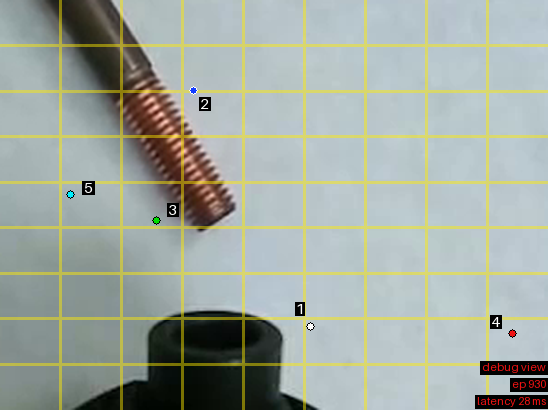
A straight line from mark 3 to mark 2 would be 2.5 cm long.
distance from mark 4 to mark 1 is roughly 3.9 cm
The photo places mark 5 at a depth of 15.2 cm.
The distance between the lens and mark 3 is 15.3 cm.
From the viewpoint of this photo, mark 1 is 15.3 cm away.
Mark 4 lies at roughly 15.7 cm from the camera.
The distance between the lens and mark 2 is 15.8 cm.
